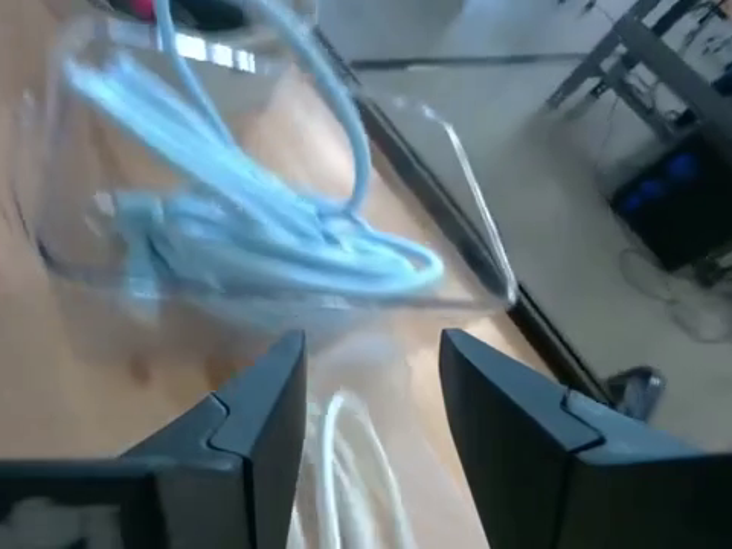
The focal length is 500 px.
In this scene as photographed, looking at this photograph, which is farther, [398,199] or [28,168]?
[398,199]

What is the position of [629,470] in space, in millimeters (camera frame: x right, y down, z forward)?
(29, 21, 55)

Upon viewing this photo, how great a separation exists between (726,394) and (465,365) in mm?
2510

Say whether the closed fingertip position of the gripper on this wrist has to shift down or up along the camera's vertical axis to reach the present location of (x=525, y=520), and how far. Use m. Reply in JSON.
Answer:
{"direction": "down", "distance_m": 0.020}

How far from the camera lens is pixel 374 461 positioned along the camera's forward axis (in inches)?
11.66

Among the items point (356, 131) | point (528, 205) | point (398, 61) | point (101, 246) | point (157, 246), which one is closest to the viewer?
point (356, 131)

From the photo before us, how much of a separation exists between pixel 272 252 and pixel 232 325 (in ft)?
0.380

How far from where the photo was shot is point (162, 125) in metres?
0.183

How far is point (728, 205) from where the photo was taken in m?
2.189

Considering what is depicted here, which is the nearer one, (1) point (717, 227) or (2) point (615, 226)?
(1) point (717, 227)

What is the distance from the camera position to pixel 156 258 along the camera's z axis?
25.3 cm

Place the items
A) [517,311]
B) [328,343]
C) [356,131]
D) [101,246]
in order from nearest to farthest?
[356,131]
[101,246]
[328,343]
[517,311]

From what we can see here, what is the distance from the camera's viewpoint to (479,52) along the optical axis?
2884 mm

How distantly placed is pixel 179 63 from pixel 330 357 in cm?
19.5

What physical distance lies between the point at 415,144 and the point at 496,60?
2.809 meters

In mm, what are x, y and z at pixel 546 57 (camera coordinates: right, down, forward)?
(1188, -1433, 3319)

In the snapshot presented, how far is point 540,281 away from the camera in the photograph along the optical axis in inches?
77.27

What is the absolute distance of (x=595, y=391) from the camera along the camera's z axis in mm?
396

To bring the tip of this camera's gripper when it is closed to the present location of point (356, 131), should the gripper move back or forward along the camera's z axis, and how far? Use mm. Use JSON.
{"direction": "forward", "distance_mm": 93}

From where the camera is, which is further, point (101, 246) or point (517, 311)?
point (517, 311)

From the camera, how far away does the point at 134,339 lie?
26.9cm

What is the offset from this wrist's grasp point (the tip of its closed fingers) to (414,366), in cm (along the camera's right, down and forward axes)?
(2.9, 4.6, 23.9)

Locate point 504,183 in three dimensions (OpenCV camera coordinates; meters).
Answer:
(0.608, -0.402, 2.235)

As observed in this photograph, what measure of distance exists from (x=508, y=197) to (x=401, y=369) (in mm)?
1976

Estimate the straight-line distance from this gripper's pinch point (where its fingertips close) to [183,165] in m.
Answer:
0.113

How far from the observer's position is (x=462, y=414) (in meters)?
0.102

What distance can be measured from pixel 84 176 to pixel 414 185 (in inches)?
10.57
